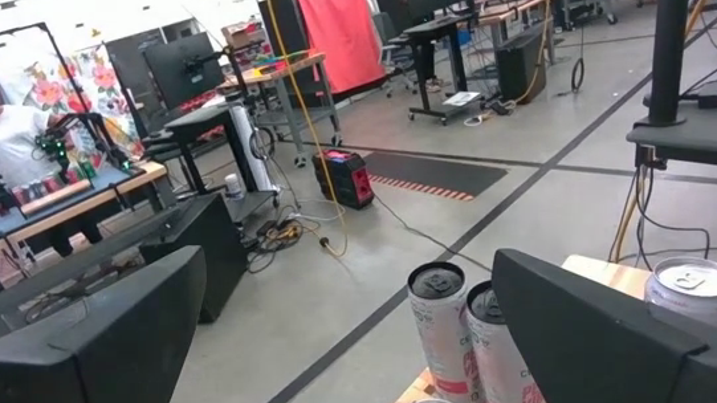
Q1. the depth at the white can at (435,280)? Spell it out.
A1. four hundred nine millimetres

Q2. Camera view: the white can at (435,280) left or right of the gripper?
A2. right

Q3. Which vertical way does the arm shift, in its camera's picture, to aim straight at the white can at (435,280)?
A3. down

